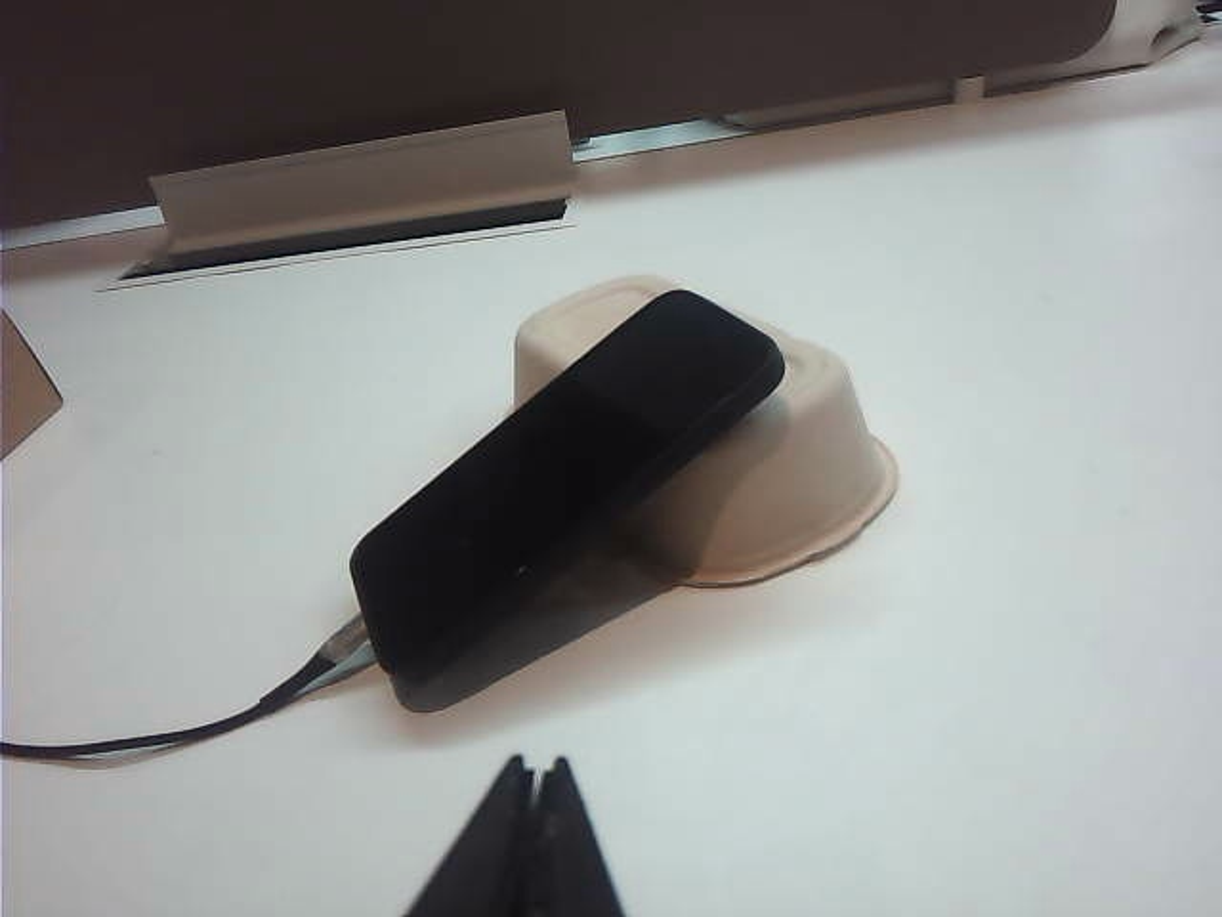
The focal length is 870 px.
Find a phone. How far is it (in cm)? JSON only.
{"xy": [447, 572], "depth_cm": 28.6}
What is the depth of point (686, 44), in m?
0.677
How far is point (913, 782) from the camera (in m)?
0.230
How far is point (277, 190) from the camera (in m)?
0.741
